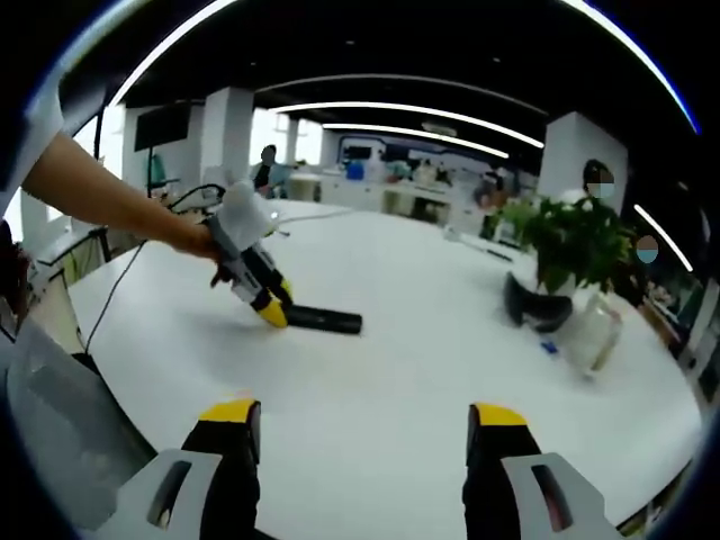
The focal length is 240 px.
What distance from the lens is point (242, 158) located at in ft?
9.763

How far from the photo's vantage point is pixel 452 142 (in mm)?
3962

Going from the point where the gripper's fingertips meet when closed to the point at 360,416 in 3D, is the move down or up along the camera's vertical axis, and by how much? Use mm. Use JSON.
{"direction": "down", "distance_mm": 81}

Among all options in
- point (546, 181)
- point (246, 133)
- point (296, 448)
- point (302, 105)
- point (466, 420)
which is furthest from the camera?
point (302, 105)

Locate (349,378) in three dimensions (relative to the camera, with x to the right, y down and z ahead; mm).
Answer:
(-15, 108, 276)

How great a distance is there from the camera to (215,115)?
2.281m

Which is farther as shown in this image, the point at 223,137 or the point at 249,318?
the point at 223,137

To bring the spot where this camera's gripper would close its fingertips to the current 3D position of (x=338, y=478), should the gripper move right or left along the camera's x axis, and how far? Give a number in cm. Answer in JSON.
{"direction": "left", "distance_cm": 3.3}

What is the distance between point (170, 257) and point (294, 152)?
5.137m

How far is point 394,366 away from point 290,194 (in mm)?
3008

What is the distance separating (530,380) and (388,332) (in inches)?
9.71

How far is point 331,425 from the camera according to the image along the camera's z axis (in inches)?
8.54

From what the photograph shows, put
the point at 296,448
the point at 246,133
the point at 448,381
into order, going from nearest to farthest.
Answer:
1. the point at 296,448
2. the point at 448,381
3. the point at 246,133

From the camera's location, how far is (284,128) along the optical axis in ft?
13.060

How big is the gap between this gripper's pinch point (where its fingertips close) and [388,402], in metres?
0.146

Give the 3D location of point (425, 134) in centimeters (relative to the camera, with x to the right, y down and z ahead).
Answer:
(133.0, -323.4, 405.3)

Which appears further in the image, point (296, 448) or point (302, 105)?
point (302, 105)

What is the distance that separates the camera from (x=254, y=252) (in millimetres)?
319

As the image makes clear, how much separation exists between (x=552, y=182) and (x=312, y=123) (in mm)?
4870

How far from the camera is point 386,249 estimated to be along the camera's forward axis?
679 mm

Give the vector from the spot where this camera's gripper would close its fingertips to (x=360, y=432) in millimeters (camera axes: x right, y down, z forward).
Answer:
(-13, 91, 86)

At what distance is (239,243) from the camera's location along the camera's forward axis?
0.840ft

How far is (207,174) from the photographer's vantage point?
7.443 feet

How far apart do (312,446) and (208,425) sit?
155mm

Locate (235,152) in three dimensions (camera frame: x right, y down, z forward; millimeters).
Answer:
(-1914, -2091, 2804)

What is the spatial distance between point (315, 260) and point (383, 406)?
39.6 cm

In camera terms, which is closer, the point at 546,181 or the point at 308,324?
the point at 308,324
